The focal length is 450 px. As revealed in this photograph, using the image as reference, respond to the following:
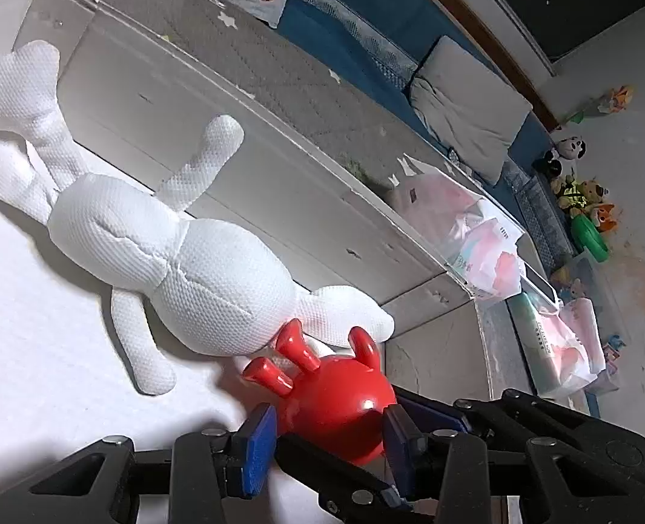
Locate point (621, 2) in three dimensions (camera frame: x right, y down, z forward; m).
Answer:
(1.962, -1.813, 2.137)

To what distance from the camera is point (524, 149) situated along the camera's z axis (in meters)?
2.20

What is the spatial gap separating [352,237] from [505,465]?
15.1 cm

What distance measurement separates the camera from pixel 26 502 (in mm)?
58

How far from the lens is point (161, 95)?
0.17 m

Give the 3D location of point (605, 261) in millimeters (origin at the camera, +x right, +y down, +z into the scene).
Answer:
(1433, -36, 1961)

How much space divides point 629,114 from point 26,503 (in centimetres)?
285.1

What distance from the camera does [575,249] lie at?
193.7 cm

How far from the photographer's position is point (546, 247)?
2.01m

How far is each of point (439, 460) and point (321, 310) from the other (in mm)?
103

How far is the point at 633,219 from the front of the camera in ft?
6.24

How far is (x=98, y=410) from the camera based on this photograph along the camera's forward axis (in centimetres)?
14.2

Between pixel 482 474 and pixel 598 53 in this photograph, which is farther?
pixel 598 53

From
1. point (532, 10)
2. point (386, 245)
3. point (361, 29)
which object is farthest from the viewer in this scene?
point (532, 10)

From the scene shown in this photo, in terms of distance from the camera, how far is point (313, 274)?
243 mm

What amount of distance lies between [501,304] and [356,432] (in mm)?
379

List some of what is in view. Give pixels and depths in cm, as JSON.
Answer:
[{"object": "white plush rabbit", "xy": [183, 268], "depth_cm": 15.5}, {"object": "white cardboard box", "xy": [267, 123], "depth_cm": 18.5}, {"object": "round red toy", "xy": [334, 413], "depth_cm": 15.2}]

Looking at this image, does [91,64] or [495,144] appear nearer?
[91,64]
